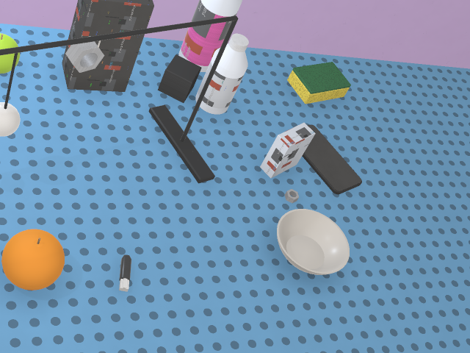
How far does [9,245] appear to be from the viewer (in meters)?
0.991

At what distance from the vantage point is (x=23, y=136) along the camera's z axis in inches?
46.75

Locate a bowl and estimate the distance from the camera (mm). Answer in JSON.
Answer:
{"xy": [312, 242], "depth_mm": 1246}

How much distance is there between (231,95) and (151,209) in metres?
0.274

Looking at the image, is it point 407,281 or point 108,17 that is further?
point 407,281

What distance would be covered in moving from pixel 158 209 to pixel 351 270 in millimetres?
316

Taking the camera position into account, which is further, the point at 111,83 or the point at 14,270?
the point at 111,83

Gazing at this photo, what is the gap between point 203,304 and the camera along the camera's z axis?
1.103 meters

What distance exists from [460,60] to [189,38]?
3.669ft

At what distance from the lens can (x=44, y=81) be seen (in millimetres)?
1277

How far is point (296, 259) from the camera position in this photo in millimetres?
1212

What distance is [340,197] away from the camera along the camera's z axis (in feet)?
4.399

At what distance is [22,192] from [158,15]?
81.9cm

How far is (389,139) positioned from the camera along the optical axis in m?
1.491

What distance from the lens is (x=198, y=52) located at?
139.4 cm

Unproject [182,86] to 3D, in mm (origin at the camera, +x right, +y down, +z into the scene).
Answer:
(-88, -150, 1333)

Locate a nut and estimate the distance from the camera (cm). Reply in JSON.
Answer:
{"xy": [84, 56], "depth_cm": 101.6}

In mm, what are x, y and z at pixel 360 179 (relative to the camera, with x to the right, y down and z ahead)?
(216, 4, 1376)

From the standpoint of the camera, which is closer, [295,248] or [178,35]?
[295,248]
